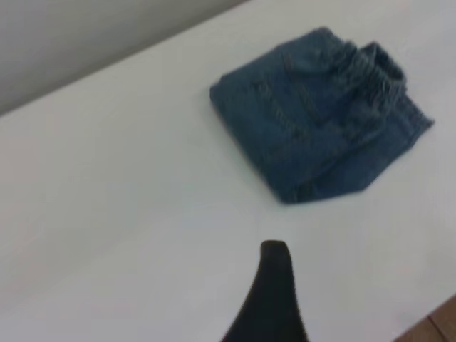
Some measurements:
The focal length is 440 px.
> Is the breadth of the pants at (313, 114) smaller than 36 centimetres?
Yes
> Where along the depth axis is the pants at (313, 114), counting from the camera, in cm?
62.4
